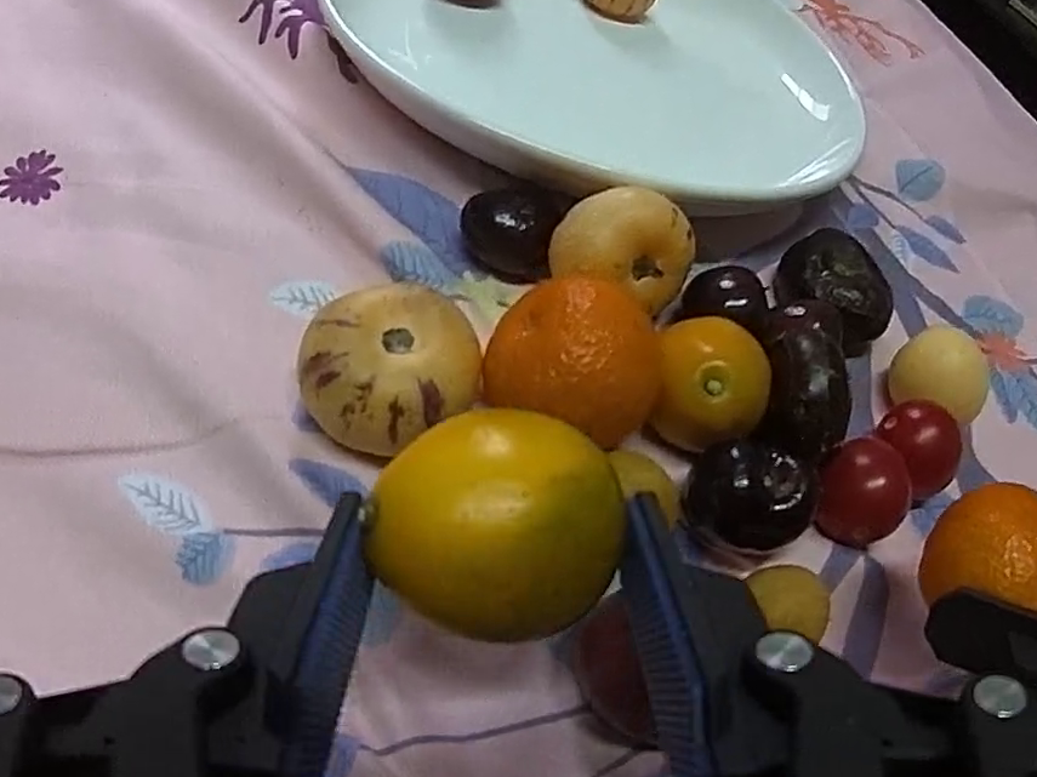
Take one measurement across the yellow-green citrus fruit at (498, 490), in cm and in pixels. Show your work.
True size: about 3.5 cm
Endpoints: (480, 639), (509, 409)
Size in pixels = sqrt((509 - 480)^2 + (639 - 409)^2) = 232 px
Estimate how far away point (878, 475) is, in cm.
18.7
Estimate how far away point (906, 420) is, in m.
0.21
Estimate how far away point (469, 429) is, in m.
0.11
